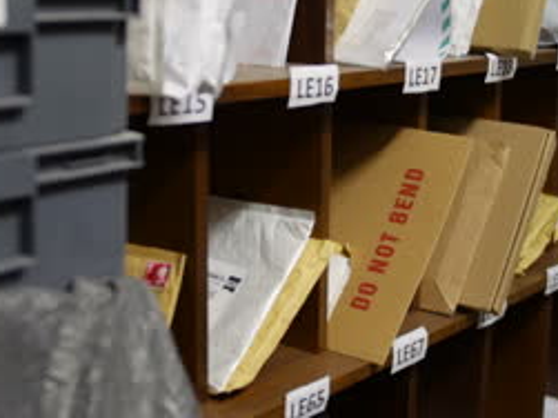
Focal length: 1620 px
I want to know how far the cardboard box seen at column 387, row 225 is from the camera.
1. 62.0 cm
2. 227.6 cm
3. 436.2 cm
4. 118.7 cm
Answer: 2
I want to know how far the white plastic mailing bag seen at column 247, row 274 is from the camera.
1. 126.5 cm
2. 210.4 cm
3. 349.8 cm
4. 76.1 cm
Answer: 2
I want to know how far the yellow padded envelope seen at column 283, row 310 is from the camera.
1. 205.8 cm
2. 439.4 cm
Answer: 1
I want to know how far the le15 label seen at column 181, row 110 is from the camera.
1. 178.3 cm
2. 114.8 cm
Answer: 1
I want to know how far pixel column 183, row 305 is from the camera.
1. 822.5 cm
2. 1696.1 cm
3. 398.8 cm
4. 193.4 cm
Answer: 4
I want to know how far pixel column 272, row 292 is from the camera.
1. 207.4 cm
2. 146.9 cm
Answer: 1
